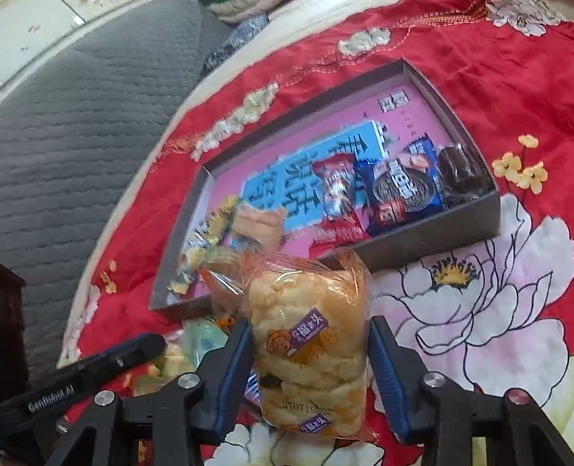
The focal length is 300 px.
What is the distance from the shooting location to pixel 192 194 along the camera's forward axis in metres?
0.374

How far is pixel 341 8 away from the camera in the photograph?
0.667 metres

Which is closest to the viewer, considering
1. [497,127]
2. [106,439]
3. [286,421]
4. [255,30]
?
[106,439]

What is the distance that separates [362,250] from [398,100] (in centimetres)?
19.9

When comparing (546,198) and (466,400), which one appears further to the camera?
(546,198)

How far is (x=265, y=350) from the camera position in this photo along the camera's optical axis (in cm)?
10.7

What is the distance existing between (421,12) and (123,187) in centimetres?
85.8

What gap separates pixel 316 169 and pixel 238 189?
13.4 centimetres

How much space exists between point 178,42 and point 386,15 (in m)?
1.122

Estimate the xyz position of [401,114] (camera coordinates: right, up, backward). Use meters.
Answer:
(0.109, 0.118, -0.255)

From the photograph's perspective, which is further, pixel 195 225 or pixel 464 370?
pixel 195 225

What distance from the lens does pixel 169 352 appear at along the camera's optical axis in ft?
0.638

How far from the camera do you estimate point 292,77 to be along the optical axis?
463 mm

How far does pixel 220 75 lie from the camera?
2.962 feet

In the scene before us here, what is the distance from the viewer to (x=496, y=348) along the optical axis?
0.353 ft

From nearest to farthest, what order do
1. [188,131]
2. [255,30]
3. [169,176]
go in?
[169,176] < [188,131] < [255,30]

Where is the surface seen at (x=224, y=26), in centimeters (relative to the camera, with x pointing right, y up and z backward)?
(-41.8, 128.7, -147.7)

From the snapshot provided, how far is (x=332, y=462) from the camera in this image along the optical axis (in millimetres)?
120

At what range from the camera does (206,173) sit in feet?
1.332

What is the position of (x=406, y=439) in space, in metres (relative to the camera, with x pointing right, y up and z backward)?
(0.030, -0.054, -0.058)

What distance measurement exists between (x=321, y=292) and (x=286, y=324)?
0.056 ft

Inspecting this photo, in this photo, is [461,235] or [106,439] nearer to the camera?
[106,439]

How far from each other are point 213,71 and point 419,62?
1.107 m
